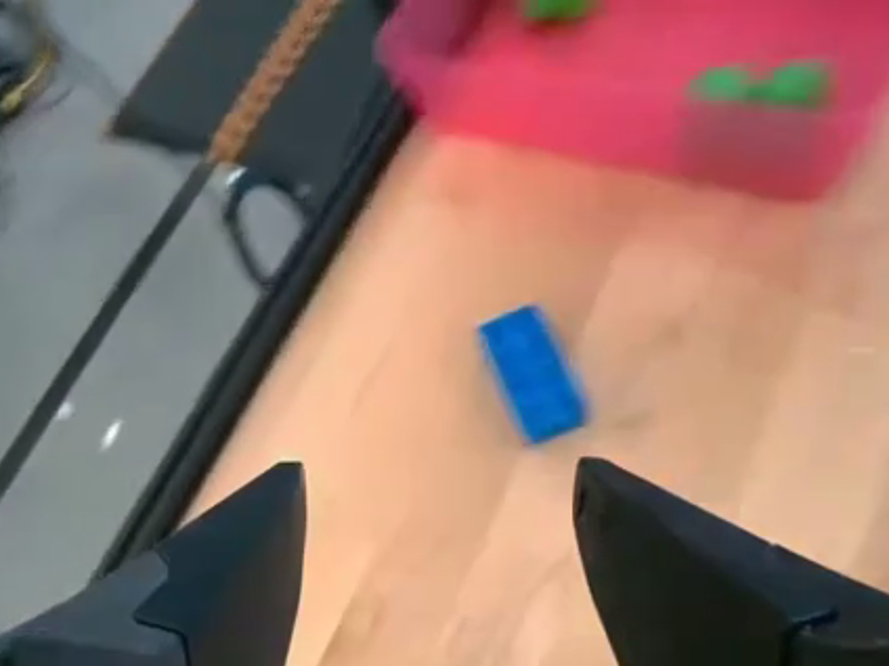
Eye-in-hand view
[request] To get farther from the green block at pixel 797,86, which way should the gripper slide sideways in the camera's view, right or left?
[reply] left
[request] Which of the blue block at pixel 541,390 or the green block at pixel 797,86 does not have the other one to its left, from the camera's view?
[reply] the blue block
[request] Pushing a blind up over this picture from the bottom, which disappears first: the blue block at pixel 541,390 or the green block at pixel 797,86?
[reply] the blue block
